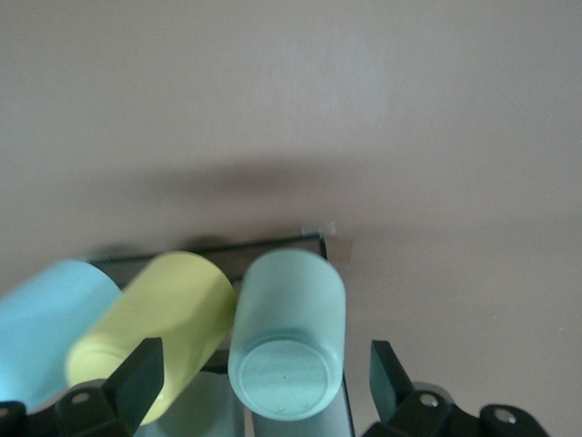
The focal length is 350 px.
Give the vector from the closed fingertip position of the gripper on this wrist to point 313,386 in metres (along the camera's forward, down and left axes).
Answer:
(0.004, 0.020, -0.020)

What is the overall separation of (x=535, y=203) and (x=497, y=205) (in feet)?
0.110

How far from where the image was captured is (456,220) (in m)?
0.316

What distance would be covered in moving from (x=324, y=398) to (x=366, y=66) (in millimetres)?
243

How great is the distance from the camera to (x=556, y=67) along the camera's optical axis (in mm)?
283

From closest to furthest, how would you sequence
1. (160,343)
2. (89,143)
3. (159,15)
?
(160,343), (159,15), (89,143)

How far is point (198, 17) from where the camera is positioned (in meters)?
0.273

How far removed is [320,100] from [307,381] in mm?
214

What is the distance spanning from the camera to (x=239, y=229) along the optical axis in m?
0.318

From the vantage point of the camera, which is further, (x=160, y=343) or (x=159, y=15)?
(x=159, y=15)

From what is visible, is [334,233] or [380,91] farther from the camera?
[334,233]

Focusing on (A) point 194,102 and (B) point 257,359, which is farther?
(A) point 194,102

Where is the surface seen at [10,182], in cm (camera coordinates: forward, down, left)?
(30.7, -3.3, 24.9)

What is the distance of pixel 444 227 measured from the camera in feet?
1.043

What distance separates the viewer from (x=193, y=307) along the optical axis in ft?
0.650

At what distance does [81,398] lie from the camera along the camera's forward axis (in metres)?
0.104

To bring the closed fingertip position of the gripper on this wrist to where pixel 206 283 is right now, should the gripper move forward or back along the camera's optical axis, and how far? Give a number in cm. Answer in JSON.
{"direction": "forward", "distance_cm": 5.1}

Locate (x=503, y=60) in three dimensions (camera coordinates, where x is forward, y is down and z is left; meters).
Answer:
(0.281, -0.129, -0.170)

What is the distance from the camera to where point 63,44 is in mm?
278

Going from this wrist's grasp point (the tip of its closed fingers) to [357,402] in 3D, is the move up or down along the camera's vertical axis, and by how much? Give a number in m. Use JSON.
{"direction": "down", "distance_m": 0.133}

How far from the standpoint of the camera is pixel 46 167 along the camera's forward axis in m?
0.304

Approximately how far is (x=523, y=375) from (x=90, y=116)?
0.481m

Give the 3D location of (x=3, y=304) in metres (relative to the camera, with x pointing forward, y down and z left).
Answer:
(0.191, 0.046, 0.159)

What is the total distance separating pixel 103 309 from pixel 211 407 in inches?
3.80

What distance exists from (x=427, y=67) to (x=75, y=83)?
0.945 ft

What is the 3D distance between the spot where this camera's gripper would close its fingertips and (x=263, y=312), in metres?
0.019

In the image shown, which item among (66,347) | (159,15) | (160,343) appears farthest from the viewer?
(159,15)
